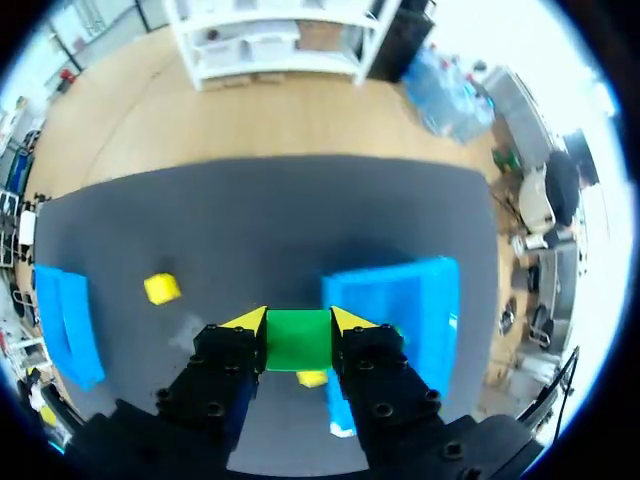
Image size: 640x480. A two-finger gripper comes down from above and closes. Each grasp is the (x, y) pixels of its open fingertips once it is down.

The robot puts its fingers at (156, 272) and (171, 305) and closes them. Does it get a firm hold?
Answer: Yes

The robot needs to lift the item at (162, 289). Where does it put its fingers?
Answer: [[155, 266], [175, 310]]

